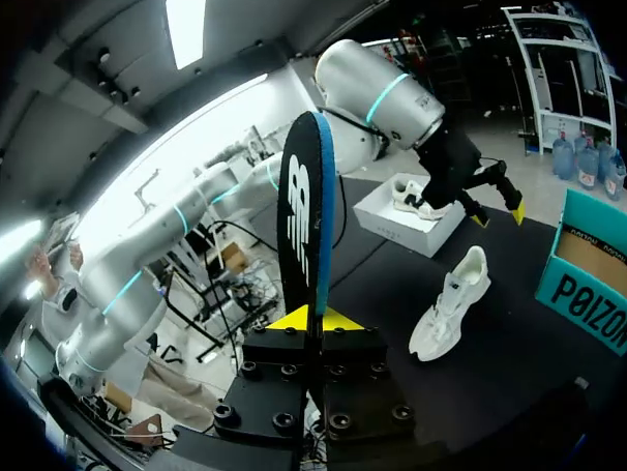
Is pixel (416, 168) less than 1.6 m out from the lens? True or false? False
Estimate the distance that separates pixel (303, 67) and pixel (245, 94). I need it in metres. 1.56 m
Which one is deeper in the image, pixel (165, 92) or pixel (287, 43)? Pixel (287, 43)
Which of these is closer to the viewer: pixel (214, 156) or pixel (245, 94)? Pixel (214, 156)
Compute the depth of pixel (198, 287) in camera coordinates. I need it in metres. 1.89 m
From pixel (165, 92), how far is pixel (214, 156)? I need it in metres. 3.66 m
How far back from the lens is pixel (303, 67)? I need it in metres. 4.09 m
